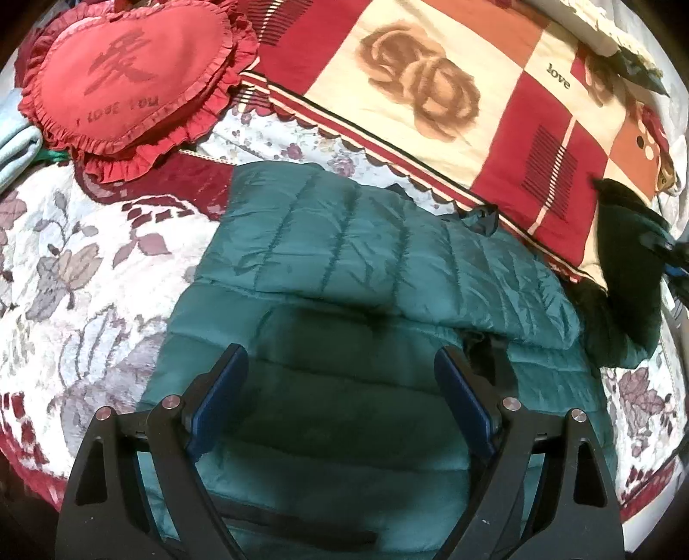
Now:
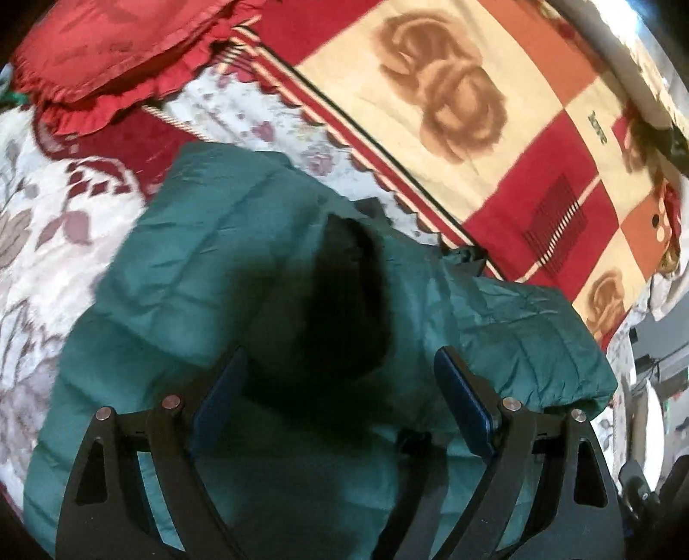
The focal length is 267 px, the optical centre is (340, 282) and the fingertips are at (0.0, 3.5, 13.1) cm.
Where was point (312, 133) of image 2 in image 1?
[332, 144]
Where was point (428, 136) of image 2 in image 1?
[422, 125]
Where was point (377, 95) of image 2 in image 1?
[374, 103]
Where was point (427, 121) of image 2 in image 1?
[418, 114]
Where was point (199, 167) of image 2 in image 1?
[259, 176]
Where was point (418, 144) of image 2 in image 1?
[416, 133]
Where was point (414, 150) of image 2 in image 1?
[415, 139]
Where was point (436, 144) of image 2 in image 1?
[431, 130]
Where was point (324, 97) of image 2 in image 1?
[333, 113]
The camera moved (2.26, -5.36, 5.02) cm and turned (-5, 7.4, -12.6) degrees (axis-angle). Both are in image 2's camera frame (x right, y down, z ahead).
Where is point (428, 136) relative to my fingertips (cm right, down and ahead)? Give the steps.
Same point in image 1: (422, 125)
Lens distortion: too large to triangulate
Depth ≈ 25.6 cm
Right of the camera ≈ 9.8 cm
Down from the camera ≈ -16.5 cm
From the fingertips = (right, down, depth) − fingertips = (9.8, -16.5, 25.6) − (0.0, 3.5, 13.1) = (9.8, -20.0, 12.5) cm
Between the fingers? no
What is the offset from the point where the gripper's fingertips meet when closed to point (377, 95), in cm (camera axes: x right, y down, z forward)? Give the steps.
Same point in image 1: (374, 103)
Lens distortion: too large to triangulate
Depth ≈ 23.9 cm
Right of the camera ≈ 4.1 cm
Down from the camera ≈ -20.7 cm
From the fingertips = (right, down, depth) − fingertips = (4.1, -20.7, 23.9) − (0.0, 3.5, 13.1) = (4.1, -24.2, 10.8) cm
Between the fingers? no
